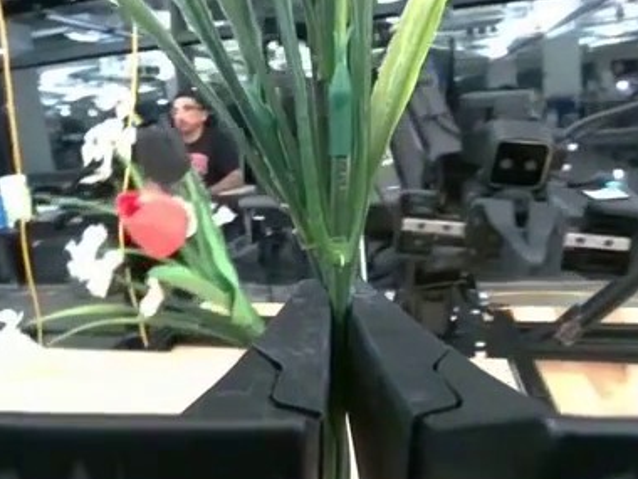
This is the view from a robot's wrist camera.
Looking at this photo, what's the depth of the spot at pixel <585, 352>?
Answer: 672 mm.
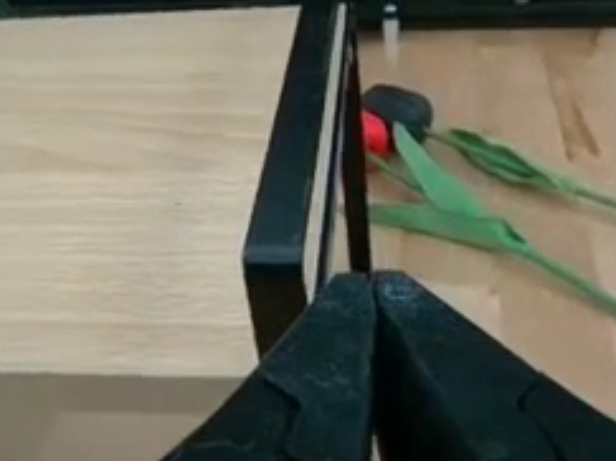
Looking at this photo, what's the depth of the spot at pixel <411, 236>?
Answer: 443 mm.
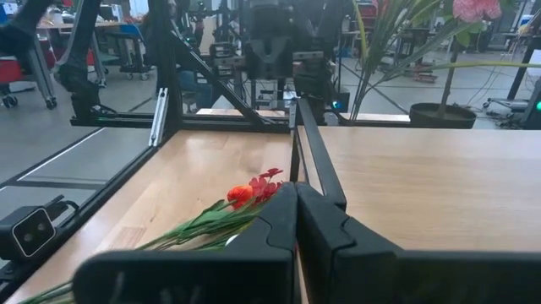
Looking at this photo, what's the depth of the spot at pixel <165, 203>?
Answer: 421 mm.
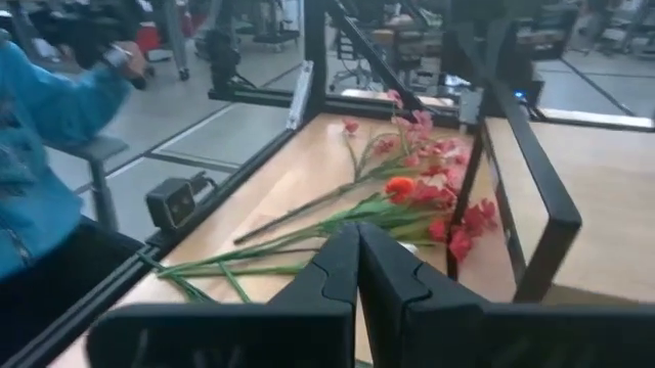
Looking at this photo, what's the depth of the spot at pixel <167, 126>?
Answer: 2708 mm.
